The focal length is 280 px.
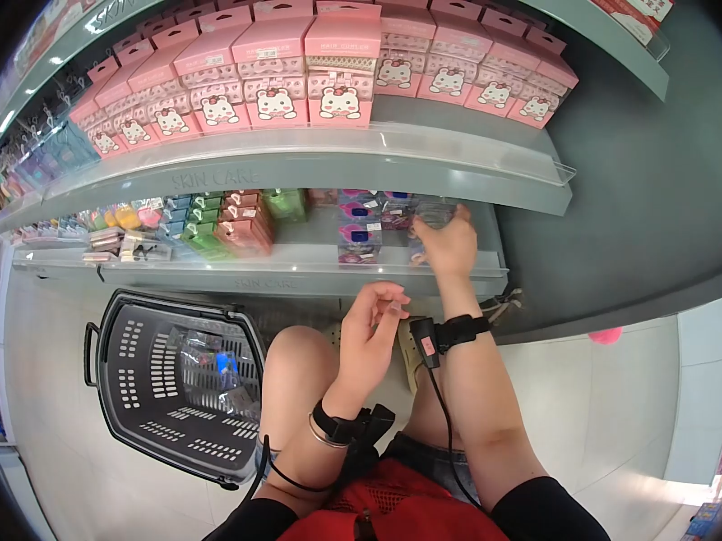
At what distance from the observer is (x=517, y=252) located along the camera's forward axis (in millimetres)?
579

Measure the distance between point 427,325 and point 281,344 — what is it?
0.207 m

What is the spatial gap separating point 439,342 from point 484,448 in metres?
0.158

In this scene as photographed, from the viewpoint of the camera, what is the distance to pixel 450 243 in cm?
38.2

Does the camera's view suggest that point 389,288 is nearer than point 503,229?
Yes

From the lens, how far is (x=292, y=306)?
0.870 meters

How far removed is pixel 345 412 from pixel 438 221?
0.344 meters

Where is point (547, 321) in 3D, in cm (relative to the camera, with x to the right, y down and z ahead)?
(40.2, 10.9, 49.4)

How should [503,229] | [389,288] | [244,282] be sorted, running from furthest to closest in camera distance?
[503,229], [244,282], [389,288]

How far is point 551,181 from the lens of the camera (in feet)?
1.040

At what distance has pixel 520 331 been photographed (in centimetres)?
58.3

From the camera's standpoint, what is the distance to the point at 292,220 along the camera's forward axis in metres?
0.549

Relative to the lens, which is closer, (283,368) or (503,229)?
(283,368)

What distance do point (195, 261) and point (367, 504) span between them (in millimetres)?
527

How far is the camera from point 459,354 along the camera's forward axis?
333 mm

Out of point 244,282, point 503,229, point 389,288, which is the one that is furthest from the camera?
point 503,229

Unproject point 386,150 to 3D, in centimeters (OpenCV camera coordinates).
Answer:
(2.9, -14.4, 31.1)

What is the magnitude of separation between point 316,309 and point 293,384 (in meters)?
0.515

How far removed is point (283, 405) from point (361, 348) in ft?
0.521

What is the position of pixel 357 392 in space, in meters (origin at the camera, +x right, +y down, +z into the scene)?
(-0.005, 0.137, 0.293)

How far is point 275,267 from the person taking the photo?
0.520 m

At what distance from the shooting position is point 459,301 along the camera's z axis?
1.143 feet
